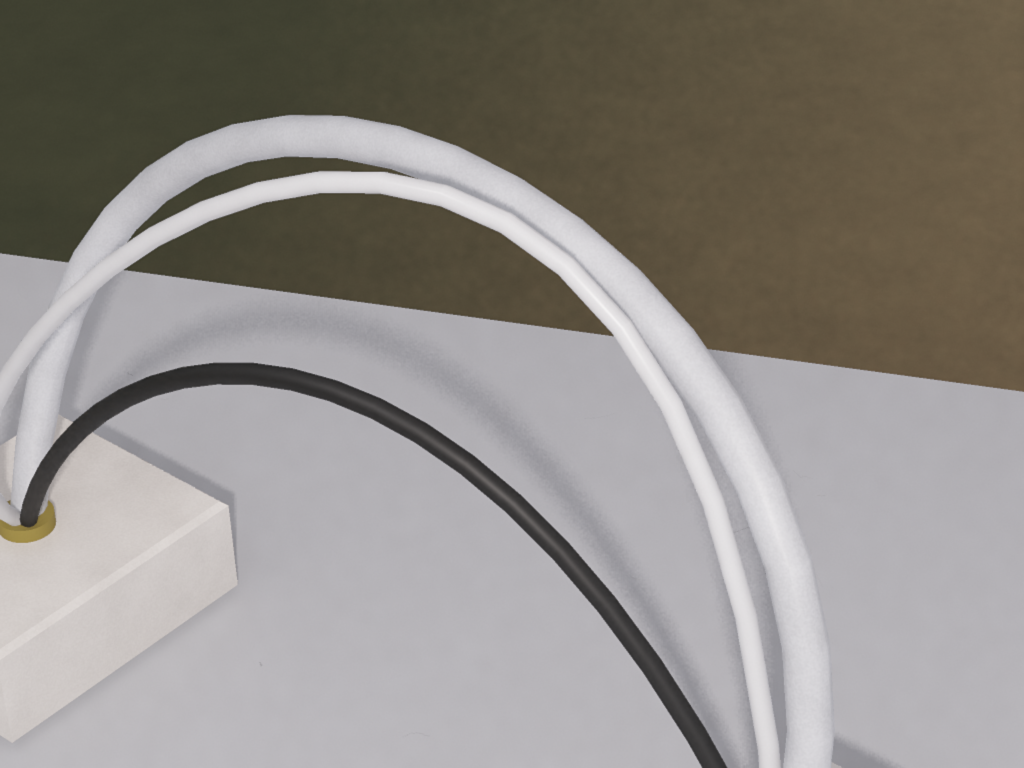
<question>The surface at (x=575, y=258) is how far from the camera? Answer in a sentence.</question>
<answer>The range from the camera to the surface at (x=575, y=258) is 74 cm.</answer>
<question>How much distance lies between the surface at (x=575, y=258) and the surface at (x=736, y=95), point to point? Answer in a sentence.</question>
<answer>The estimated distance from the surface at (x=736, y=95) to the surface at (x=575, y=258) is 213 cm.</answer>
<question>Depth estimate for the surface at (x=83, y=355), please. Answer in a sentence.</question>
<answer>From the viewpoint of this photo, the surface at (x=83, y=355) is 109 cm away.</answer>
